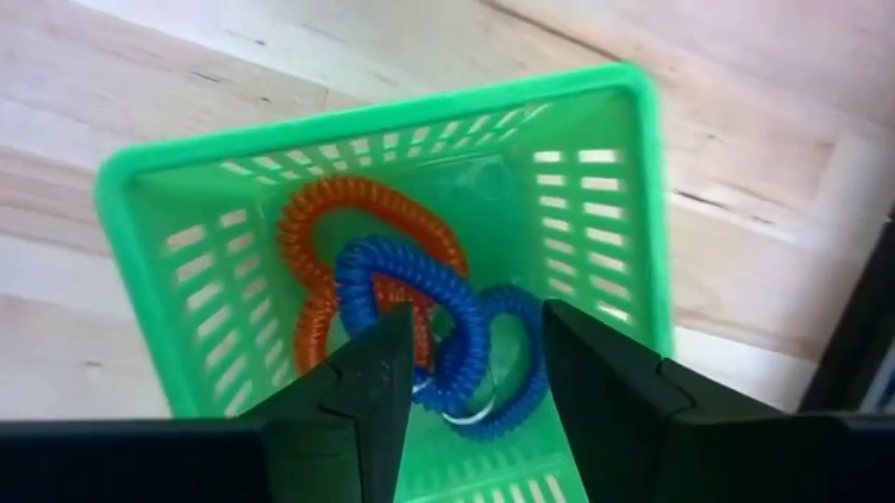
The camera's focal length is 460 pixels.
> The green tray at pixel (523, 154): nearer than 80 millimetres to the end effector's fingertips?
yes
